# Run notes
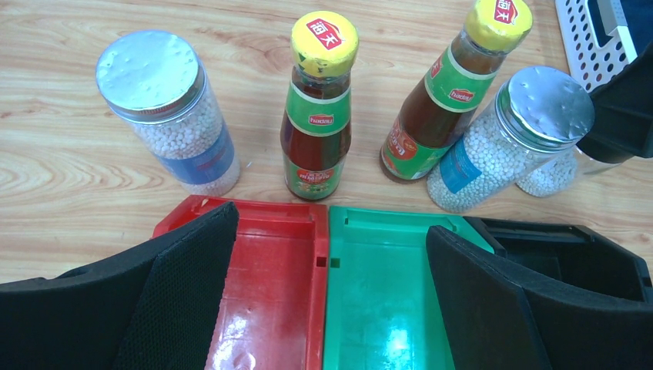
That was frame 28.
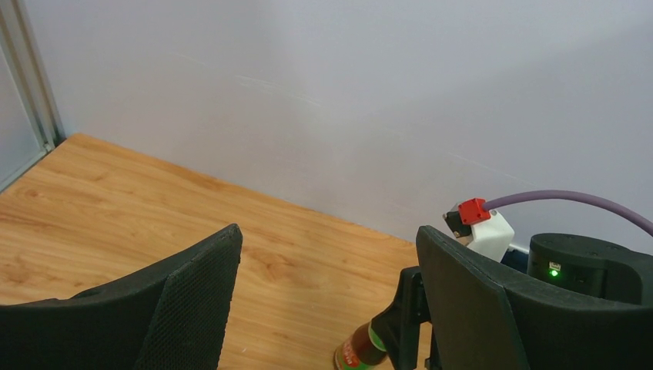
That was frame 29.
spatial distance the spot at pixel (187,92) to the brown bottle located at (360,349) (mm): 468
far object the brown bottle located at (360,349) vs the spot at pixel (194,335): brown bottle located at (360,349)
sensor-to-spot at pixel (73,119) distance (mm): 604
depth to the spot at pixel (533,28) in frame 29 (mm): 419
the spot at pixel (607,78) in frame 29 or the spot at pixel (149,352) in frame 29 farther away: spot at pixel (607,78) in frame 29
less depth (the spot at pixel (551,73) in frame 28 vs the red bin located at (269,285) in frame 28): spot at pixel (551,73) in frame 28
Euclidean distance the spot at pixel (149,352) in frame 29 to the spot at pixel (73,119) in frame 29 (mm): 708
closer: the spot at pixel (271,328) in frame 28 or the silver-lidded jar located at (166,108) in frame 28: silver-lidded jar located at (166,108) in frame 28
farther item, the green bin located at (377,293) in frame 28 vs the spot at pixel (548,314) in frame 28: green bin located at (377,293) in frame 28
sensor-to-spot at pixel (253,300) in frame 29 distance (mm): 521
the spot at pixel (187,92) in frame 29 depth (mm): 539
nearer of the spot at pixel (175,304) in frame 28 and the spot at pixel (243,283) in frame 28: spot at pixel (175,304) in frame 28
